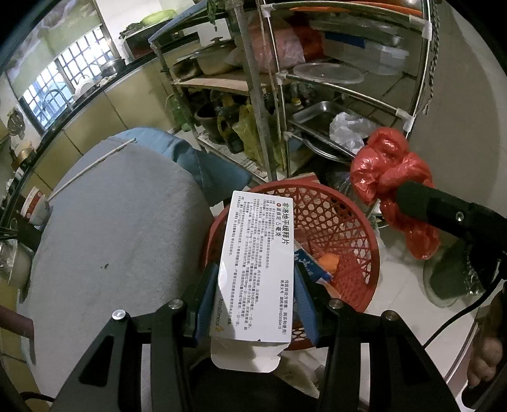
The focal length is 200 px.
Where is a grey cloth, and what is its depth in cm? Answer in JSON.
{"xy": [120, 228], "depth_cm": 25.3}
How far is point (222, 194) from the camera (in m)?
0.42
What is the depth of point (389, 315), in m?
0.06
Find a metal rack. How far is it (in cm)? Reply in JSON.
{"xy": [346, 91], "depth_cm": 28.7}
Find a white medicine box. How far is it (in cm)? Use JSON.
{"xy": [257, 263], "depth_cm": 11.4}
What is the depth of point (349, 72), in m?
0.33
